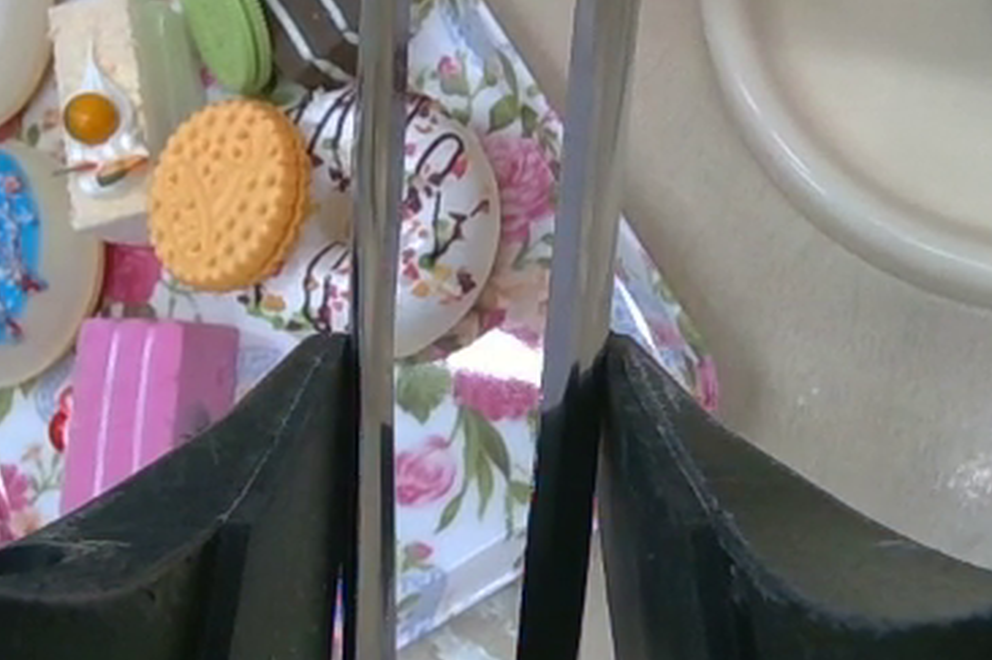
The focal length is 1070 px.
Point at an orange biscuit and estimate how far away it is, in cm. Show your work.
Location: (229, 199)
Opposite edges: (229, 101), (229, 289)
Size in the image = 289 - 101 = 188 px
Real size ≈ 4.6 cm
Depth = focal length * real size / size in the image = 1070 * 4.6 / 188 = 26.2 cm
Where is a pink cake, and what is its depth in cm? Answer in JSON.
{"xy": [156, 378], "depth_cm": 27.2}
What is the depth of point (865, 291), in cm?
24.9
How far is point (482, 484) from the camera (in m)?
0.27
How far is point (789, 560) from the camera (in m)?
0.07
